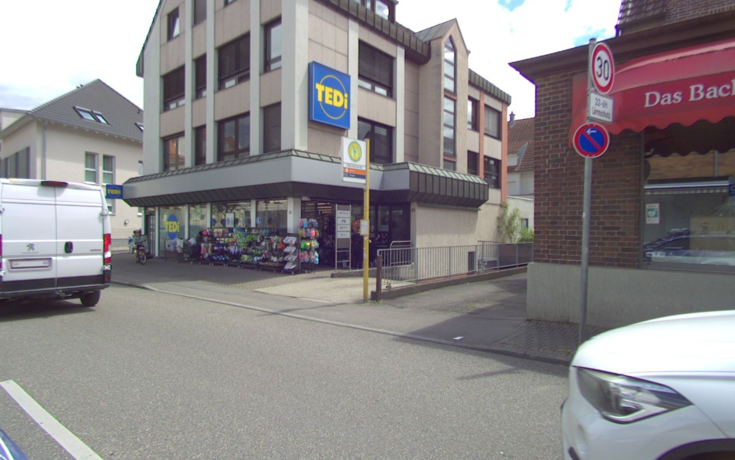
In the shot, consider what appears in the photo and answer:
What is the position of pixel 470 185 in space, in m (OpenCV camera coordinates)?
(4.73, -1.97, 20.12)

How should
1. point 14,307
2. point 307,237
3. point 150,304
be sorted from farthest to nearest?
point 307,237
point 150,304
point 14,307

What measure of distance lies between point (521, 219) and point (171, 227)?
2103 cm

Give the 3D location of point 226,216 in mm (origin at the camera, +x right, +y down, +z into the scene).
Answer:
(-5755, -536, 17424)

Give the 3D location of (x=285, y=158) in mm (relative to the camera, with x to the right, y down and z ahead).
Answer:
(-2581, -2177, 13487)

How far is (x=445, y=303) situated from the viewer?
9447 mm

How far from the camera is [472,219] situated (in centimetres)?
2094

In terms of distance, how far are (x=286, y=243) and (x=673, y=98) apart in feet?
36.4

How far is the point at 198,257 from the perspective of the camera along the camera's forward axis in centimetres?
1885

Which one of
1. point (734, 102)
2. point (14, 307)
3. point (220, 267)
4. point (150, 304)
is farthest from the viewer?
point (220, 267)

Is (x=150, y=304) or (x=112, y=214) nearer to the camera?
(x=112, y=214)

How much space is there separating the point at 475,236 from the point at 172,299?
14.8 meters

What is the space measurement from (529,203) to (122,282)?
29.8 m

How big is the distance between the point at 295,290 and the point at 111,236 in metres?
4.71

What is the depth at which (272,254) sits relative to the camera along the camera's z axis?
48.5 ft

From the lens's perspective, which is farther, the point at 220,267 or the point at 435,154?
the point at 435,154

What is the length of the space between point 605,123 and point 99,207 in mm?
8381

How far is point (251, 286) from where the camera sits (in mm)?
12188

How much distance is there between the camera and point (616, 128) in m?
5.39

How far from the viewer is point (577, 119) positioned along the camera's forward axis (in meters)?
6.46

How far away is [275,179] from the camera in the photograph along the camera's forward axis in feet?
45.0

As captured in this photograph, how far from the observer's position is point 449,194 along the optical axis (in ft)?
60.4
